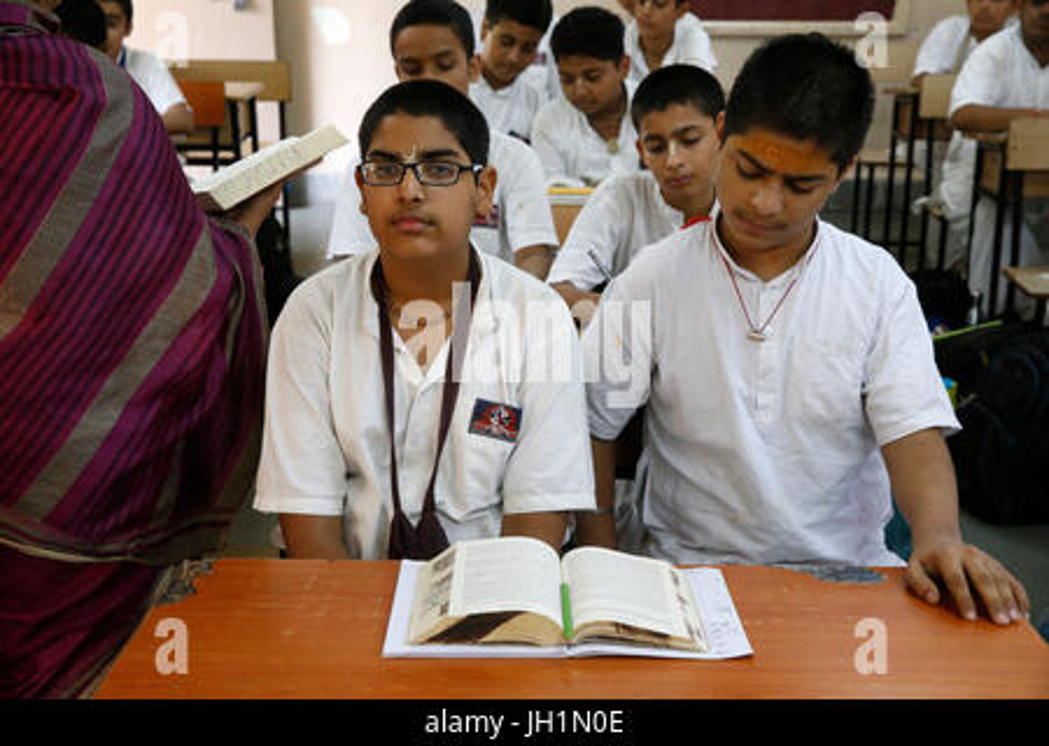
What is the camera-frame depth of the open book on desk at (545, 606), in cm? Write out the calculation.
Opposite edges: (391, 604), (736, 606)
Actual size across the view ~ 32.2 cm
Size in the image = sqrt((736 - 391)**2 + (606 - 604)**2) = 345 px
Focal length ~ 1040 px
Depth = focal length * actual size / size in the image = 1040 * 32.2 / 345 = 97.1 cm
